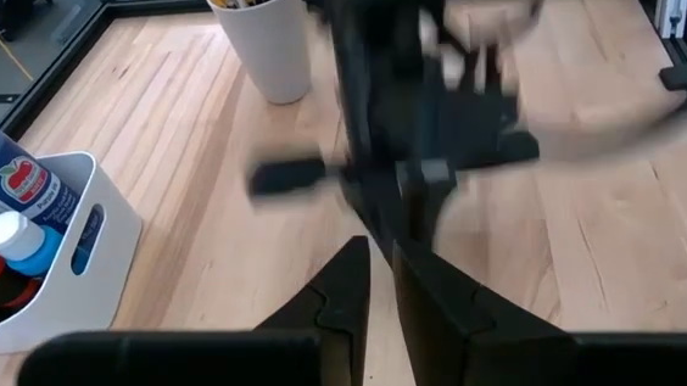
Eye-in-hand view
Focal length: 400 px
the white cup @ (263, 33) camera distance	36.5 centimeters
depth of the point at (679, 43)	40.5 centimeters
the point at (630, 221) depth	30.3 centimeters
measured depth of the point at (588, 33)	43.4 centimeters
line length the point at (588, 33) to the point at (356, 90)	36.1 centimeters
measured depth of the point at (424, 193)	22.3 centimeters
the point at (3, 44) depth estimate	227.1 centimeters
larger camera distance the point at (356, 90) or the point at (627, 50)	The point at (627, 50)
